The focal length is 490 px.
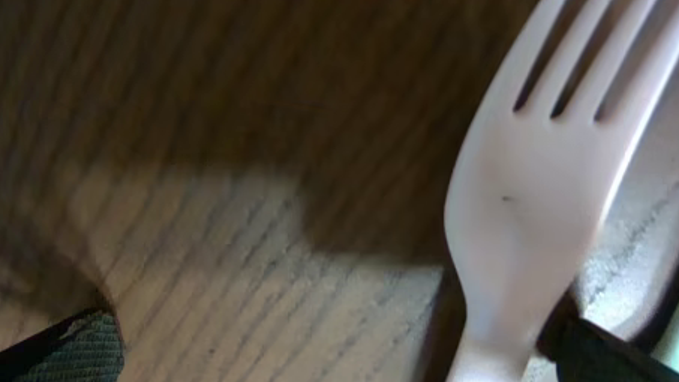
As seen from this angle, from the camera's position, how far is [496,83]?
2.86 inches

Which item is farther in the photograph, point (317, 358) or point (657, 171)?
point (317, 358)

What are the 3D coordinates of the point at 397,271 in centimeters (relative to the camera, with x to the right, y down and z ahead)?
(1.1, 1.5, 9.0)

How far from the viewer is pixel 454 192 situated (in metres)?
0.08

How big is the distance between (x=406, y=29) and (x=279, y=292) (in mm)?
53

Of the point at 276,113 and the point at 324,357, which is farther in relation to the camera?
the point at 324,357

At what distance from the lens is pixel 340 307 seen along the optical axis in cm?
9.4

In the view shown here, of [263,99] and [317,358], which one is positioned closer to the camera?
[263,99]

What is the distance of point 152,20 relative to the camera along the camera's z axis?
0.07 meters

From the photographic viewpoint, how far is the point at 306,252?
8.8 cm

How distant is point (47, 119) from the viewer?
76 millimetres

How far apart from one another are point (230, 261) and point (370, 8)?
0.164 ft

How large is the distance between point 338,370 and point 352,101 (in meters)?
0.06

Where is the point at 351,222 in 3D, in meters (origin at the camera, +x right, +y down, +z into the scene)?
(0.002, 0.005, 0.085)

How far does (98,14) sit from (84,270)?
4.7 cm

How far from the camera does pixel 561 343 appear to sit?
9.5cm

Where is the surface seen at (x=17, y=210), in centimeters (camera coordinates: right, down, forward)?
(-5.6, 0.3, 8.4)

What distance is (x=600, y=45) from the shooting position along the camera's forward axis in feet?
0.23

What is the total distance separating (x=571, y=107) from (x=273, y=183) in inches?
1.91

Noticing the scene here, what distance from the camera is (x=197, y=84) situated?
7.3cm

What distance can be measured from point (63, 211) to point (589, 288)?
0.10 m
